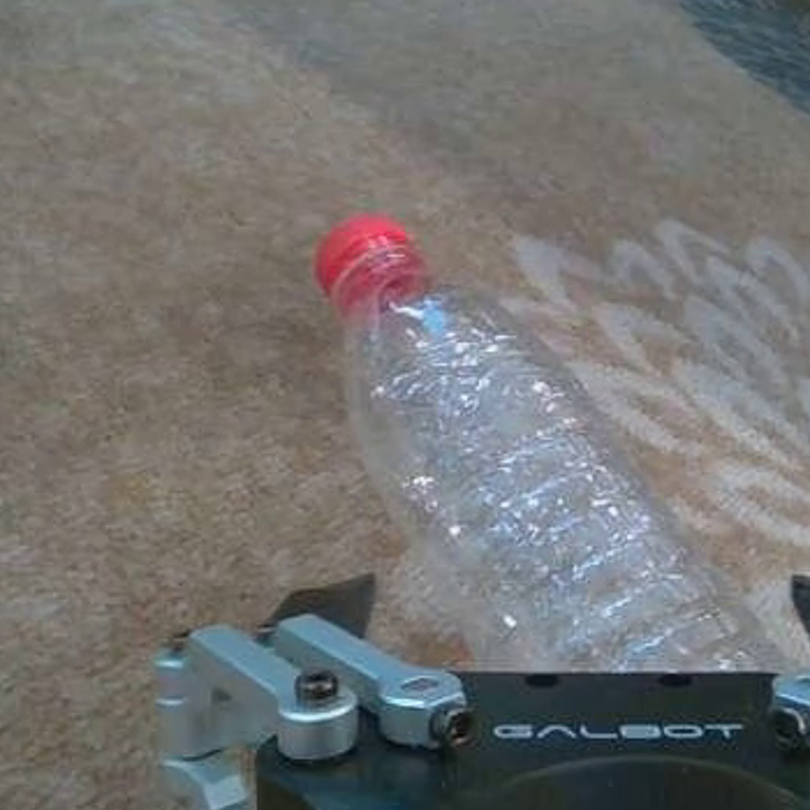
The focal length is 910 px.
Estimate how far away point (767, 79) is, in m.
0.714
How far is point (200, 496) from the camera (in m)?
0.245
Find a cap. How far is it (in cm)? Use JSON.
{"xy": [359, 234], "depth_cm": 27.9}
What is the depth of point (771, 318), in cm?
43.6
